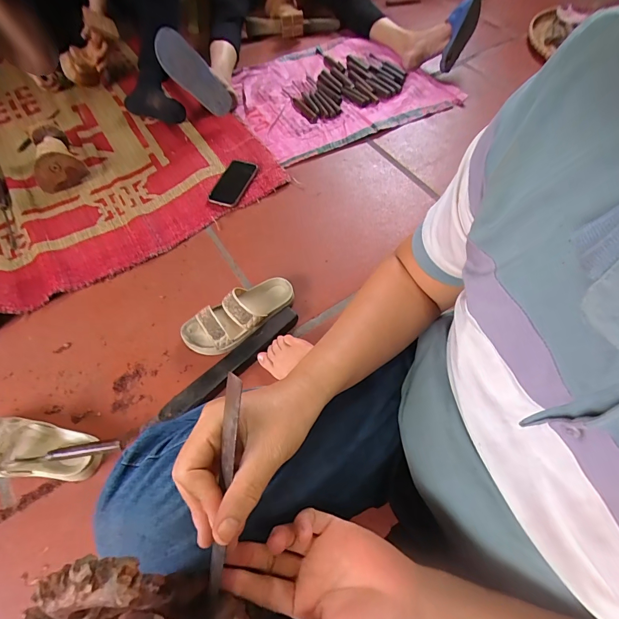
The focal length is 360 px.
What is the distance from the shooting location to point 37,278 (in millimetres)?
733

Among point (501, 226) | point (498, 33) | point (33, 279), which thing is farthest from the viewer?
point (498, 33)

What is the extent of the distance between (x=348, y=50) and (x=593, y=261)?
1.263 m

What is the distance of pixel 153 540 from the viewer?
275 millimetres

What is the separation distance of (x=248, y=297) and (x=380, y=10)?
1259 millimetres

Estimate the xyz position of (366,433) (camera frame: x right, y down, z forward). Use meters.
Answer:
(0.056, 0.121, 0.350)

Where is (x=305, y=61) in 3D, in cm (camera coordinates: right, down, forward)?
(-1.1, -76.0, 110.3)

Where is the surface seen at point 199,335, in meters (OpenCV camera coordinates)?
(-0.206, 0.049, 0.675)

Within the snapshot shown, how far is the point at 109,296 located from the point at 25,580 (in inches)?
18.35

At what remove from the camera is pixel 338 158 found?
36.94 inches

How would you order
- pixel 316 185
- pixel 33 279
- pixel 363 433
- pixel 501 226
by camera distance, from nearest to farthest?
pixel 501 226
pixel 363 433
pixel 33 279
pixel 316 185

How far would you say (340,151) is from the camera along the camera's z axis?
94.7cm

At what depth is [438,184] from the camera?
2.932ft

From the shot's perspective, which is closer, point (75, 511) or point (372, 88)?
point (75, 511)

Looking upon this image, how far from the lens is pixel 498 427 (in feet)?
0.820

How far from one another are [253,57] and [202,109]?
0.854ft

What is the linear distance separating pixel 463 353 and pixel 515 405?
0.157 feet

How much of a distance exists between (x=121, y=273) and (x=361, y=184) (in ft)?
1.957

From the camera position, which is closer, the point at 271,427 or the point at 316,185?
the point at 271,427

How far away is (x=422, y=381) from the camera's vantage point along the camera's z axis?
1.184 feet

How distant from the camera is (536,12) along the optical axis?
1.250 metres

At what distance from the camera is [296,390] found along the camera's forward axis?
273 millimetres
